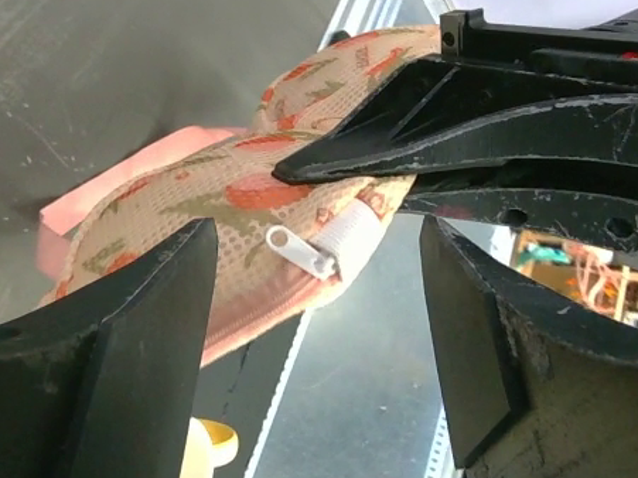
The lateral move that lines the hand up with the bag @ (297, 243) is 0.5 cm to the left.
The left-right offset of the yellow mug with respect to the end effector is 6.2 cm to the left.
